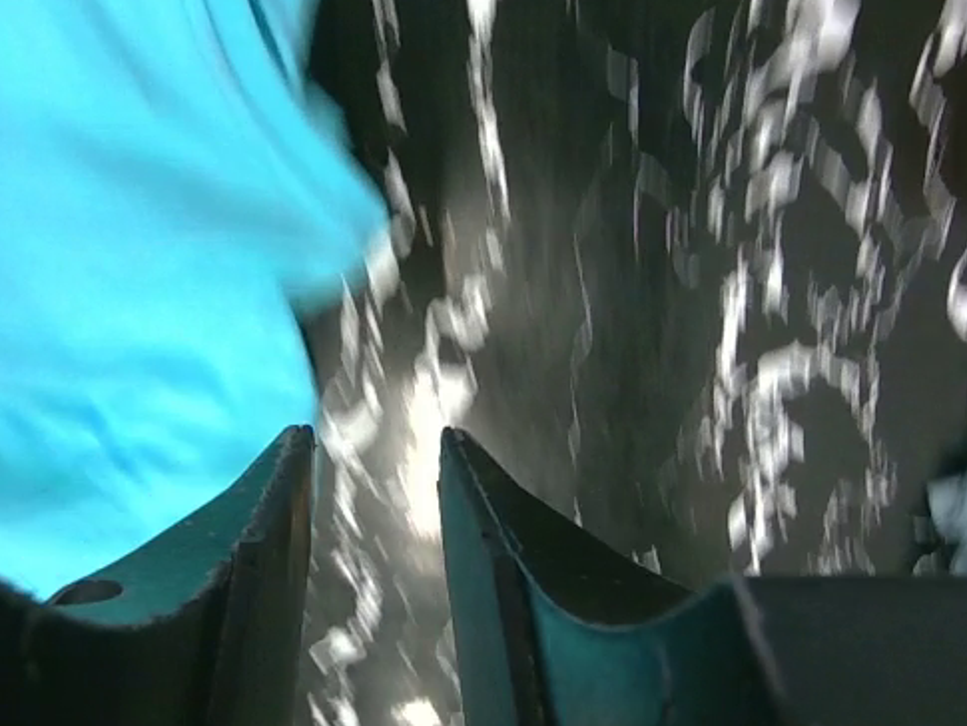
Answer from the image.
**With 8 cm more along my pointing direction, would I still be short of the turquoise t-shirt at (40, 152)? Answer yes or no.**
Yes

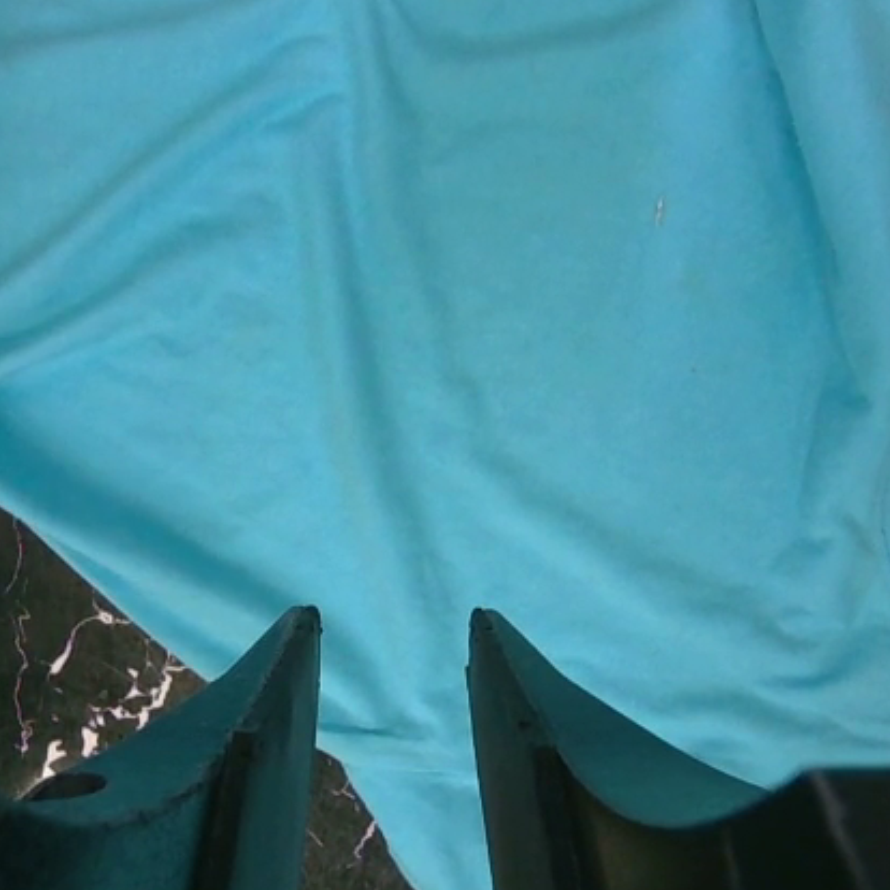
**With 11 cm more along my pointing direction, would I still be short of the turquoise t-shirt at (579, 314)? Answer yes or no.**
Yes

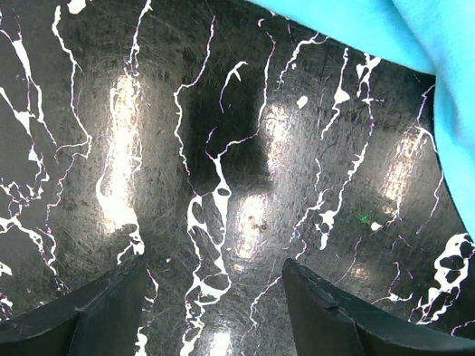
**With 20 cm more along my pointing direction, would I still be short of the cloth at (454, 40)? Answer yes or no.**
No

